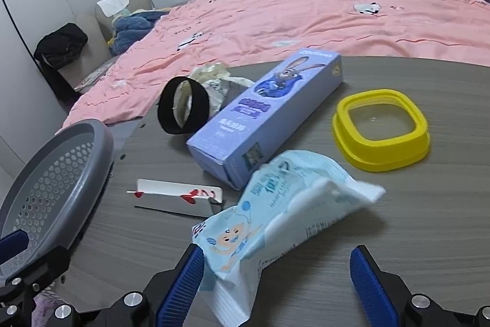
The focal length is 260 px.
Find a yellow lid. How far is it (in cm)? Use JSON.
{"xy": [381, 129], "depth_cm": 18.6}
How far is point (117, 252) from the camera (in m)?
0.170
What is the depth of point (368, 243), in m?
0.137
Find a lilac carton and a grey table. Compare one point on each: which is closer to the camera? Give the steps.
Lilac carton: pixel (272, 114), depth ≈ 17.4 cm
Grey table: pixel (467, 237), depth ≈ 12.1 cm
Depths: 12.1 < 17.4
Closer to the camera: grey table
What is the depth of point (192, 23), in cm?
91.8
